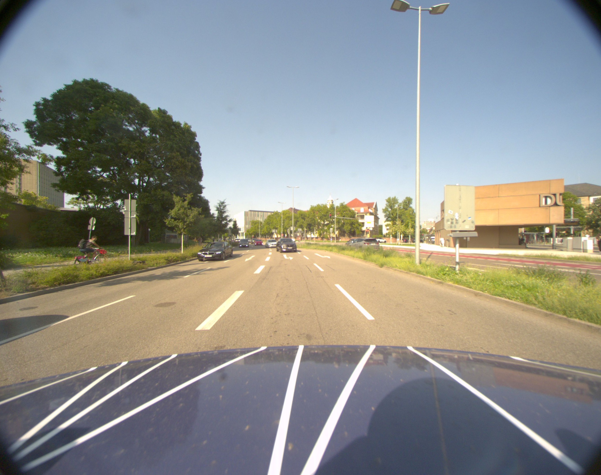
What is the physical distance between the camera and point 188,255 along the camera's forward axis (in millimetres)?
18093

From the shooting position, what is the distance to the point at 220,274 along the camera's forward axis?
1032cm

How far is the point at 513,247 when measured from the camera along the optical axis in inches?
1038

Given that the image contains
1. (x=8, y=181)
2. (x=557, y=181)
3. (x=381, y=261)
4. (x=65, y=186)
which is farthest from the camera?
(x=65, y=186)

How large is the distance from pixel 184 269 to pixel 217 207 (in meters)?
17.6

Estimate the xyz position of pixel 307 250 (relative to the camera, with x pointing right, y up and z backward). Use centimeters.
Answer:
(76, -134, -2722)

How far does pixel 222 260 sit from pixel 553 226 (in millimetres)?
36824

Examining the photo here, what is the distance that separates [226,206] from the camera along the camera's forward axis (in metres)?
28.4

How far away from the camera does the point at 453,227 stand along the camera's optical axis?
749 cm

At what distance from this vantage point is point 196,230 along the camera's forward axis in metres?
59.6

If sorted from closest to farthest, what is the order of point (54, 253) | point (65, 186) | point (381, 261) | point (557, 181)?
point (381, 261), point (54, 253), point (557, 181), point (65, 186)

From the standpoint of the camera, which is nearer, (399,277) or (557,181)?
(399,277)

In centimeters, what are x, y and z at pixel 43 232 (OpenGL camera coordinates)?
(-2873, 77, -2346)

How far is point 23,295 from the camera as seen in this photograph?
635 centimetres

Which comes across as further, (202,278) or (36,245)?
(36,245)

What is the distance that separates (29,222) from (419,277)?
3727cm

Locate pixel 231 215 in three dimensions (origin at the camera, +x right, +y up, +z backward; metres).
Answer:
(-9.91, 3.47, -29.67)

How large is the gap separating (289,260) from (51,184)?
3109cm

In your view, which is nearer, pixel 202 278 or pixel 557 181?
pixel 202 278

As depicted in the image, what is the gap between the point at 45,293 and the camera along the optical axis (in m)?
6.75

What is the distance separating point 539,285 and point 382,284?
13.4 feet

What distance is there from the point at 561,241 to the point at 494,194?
7.39 metres

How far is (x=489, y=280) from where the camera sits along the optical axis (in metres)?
6.33
